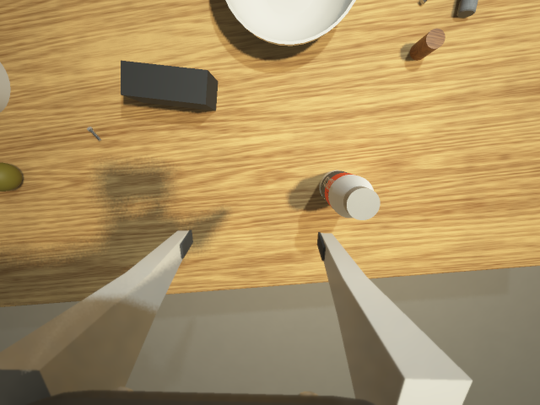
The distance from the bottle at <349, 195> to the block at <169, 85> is 23.4 centimeters.
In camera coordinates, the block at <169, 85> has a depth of 28.8 centimeters.
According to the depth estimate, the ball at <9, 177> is 34.0 centimeters from the camera.
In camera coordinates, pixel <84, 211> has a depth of 37.3 centimeters.
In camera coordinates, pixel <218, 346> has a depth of 137.2 centimeters.
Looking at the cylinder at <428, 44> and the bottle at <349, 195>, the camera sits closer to the bottle.
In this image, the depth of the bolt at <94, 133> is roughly 34.5 centimeters.
